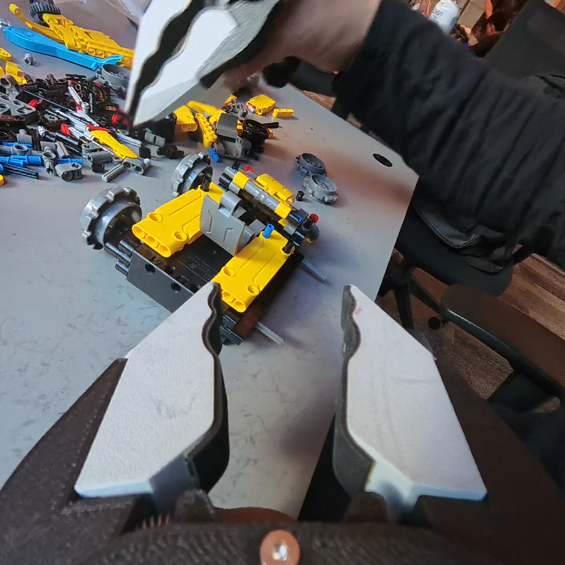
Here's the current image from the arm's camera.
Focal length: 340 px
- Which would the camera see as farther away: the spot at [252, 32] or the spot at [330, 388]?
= spot at [252, 32]
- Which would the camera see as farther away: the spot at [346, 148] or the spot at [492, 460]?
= spot at [346, 148]
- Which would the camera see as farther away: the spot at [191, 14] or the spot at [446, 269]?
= spot at [446, 269]
